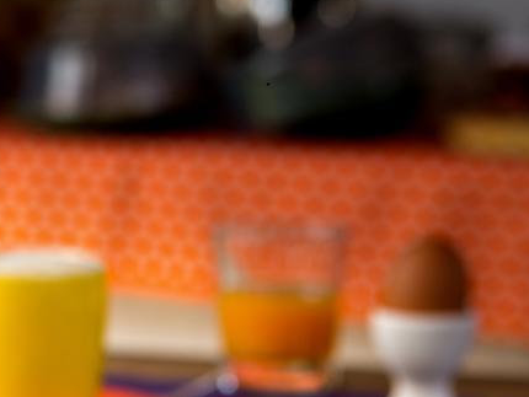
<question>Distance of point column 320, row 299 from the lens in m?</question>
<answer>Around 1.4 m.</answer>
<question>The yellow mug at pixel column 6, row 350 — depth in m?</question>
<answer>Around 1.2 m.</answer>
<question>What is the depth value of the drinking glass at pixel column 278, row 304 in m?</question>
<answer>Around 1.4 m.</answer>
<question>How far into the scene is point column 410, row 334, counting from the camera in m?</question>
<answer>Around 1.3 m.</answer>
